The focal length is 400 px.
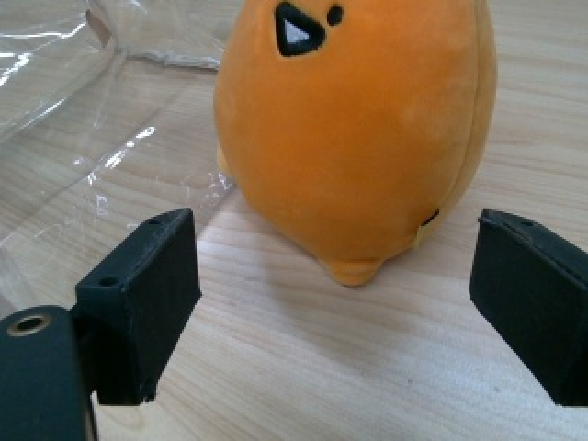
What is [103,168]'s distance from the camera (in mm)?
271

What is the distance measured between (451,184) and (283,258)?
0.312 ft

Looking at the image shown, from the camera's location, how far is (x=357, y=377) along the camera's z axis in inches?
6.49

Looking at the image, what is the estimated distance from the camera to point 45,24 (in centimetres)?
44.0

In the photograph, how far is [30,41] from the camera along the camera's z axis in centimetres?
41.8

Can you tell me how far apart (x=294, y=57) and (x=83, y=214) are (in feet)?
0.589

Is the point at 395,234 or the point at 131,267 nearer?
the point at 131,267

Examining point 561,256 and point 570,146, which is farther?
point 570,146

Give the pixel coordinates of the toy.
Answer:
(355, 129)

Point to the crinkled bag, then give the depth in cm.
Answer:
(24, 111), 33.1 cm

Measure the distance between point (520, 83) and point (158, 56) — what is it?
295 millimetres

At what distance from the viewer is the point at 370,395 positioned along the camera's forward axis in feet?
0.523

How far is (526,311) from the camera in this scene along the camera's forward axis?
0.080m

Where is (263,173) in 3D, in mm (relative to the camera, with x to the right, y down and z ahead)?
(-12, -18, 155)

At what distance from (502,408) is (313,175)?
0.377 ft

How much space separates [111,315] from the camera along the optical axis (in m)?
0.067

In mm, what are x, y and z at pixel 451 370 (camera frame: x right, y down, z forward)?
(65, 62, 162)

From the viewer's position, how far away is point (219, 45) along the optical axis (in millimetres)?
364

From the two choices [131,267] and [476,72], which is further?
[476,72]
